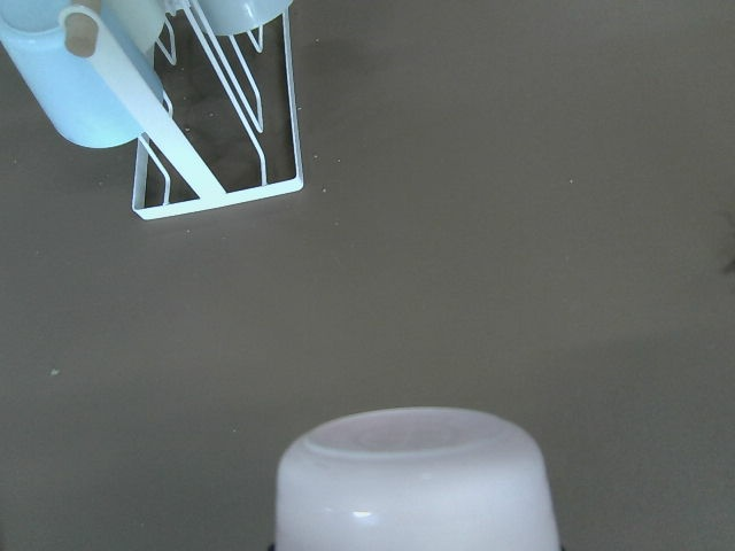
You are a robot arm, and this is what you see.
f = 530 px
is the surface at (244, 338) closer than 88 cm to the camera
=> Yes.
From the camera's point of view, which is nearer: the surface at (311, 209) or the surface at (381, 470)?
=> The surface at (381, 470).
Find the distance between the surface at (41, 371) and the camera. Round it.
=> Around 38 cm.
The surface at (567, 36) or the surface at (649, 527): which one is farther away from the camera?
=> The surface at (567, 36).
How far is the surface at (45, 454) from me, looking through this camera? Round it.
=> Around 35 cm.
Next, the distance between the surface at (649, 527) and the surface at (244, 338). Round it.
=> Around 27 cm.
